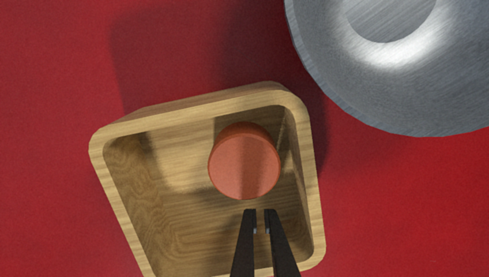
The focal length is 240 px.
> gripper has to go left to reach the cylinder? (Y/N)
Y
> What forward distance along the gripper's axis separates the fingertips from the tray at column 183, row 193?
I'd say 1.2 cm.
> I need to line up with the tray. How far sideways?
That's 5.5 cm to the left.
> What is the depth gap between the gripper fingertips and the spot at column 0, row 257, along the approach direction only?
About 1.1 cm.
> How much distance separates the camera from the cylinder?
13.5 cm, roughly.
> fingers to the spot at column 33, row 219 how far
17.5 cm from the fingertips.
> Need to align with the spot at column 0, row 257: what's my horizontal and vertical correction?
21.1 cm to the left and 5.7 cm down.
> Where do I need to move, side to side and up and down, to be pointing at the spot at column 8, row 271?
Go 20.9 cm to the left and 7.3 cm down.
